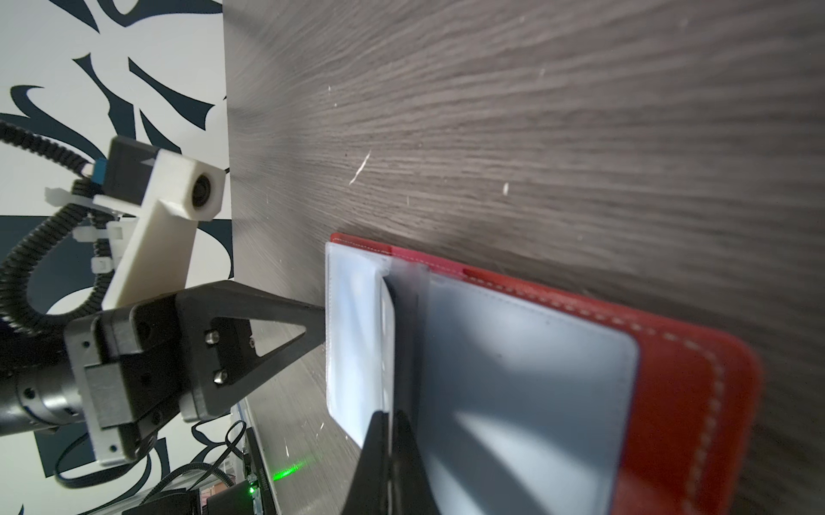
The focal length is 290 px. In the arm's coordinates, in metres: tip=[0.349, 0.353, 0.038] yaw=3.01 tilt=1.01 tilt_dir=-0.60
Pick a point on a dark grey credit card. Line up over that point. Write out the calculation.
Dark grey credit card: at (402, 348)
Going straight down, the gripper lands at: (434, 410)
Error right in the image: about -0.015 m
Error up in the image: about 0.017 m
Image right, in the arm's axes = (cos(yaw), sin(yaw)) = (cos(3.01), sin(3.01)) = (-0.991, 0.131)
Image up, in the arm's axes = (-sin(yaw), cos(yaw)) = (-0.131, -0.991)
Move = error right * image right + error up * image up = -0.015 * (-0.991, 0.131) + 0.017 * (-0.131, -0.991) = (0.013, -0.019) m
New position = tip + move = (0.349, 0.353) + (0.013, -0.019) = (0.362, 0.334) m
Distance to move = sqrt(0.013^2 + (-0.019)^2) = 0.023 m
Already lined up (within 0.02 m)? 0.023 >= 0.02, so no
